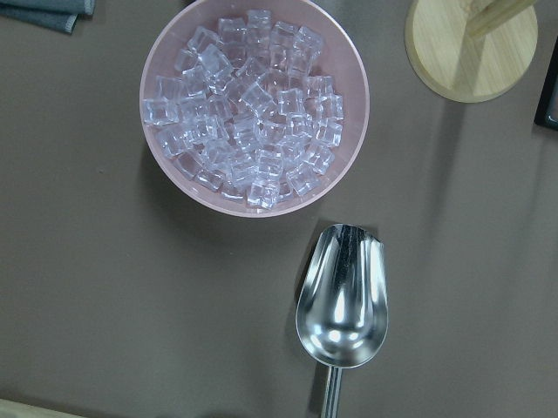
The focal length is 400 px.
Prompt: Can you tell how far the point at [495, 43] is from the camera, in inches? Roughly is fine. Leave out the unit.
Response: 18

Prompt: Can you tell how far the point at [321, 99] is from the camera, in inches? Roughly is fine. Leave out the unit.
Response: 16

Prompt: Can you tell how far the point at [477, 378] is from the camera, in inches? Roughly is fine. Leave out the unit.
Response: 19

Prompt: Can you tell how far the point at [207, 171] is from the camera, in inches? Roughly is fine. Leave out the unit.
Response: 15

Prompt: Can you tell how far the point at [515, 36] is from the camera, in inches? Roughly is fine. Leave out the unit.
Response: 18

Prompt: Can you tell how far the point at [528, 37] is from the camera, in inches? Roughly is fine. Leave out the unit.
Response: 18

